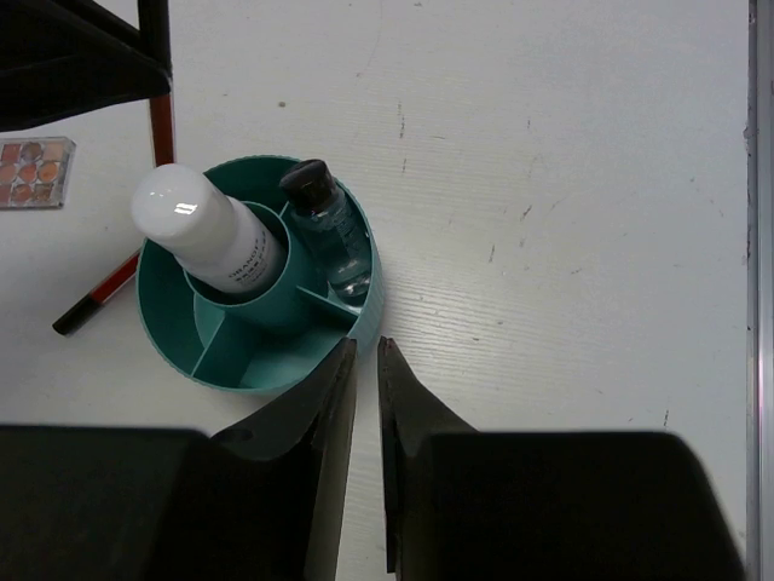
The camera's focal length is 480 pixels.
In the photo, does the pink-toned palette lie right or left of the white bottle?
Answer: left
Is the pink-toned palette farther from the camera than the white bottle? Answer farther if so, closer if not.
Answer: farther
